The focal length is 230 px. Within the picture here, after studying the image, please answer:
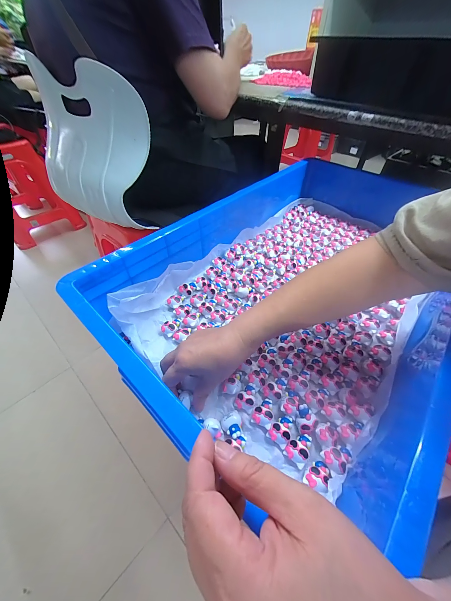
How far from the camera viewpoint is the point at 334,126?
0.528m

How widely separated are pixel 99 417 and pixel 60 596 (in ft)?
1.206

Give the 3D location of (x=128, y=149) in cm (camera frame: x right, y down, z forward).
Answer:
(-21.2, -33.2, 49.7)

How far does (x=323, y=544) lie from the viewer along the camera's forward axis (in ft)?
0.317

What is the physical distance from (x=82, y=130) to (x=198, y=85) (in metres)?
0.279

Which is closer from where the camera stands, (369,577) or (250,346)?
(369,577)

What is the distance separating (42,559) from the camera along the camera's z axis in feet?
1.789

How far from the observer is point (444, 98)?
1.287 ft

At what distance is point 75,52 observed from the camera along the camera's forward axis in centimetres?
41.6

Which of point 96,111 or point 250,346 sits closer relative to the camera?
point 250,346

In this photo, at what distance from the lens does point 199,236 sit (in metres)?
0.412

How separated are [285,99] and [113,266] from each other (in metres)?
0.589

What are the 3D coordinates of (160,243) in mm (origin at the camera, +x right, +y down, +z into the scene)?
(-101, -89, 354)

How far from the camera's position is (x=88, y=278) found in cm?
29.5

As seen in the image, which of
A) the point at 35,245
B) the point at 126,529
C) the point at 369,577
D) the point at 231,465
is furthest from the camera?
the point at 35,245

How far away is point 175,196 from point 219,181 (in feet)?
0.488

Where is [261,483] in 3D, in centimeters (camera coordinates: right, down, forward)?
(1.9, 9.6, 11.8)

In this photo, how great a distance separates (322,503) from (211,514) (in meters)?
0.056

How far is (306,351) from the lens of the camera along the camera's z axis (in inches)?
13.68

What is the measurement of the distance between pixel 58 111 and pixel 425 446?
0.858m

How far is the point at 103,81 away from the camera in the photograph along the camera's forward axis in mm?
427

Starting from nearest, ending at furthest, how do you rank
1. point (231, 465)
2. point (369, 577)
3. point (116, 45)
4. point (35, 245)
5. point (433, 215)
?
point (369, 577), point (231, 465), point (433, 215), point (116, 45), point (35, 245)

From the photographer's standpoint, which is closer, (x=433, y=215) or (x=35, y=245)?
(x=433, y=215)
